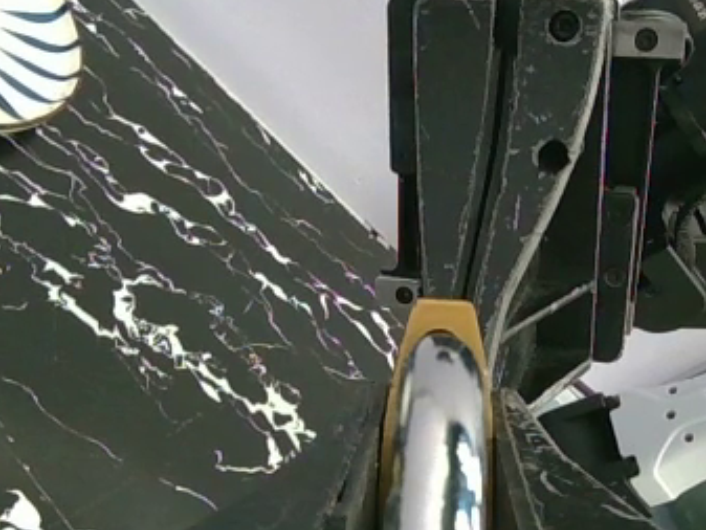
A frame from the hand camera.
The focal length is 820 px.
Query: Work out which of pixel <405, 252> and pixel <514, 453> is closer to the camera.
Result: Pixel <514, 453>
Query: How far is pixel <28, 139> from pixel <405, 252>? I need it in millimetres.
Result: 307 millimetres
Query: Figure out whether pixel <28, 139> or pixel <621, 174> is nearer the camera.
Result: Pixel <621, 174>
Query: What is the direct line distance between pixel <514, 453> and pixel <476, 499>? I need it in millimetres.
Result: 12 millimetres
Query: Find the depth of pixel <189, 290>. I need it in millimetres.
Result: 516 millimetres
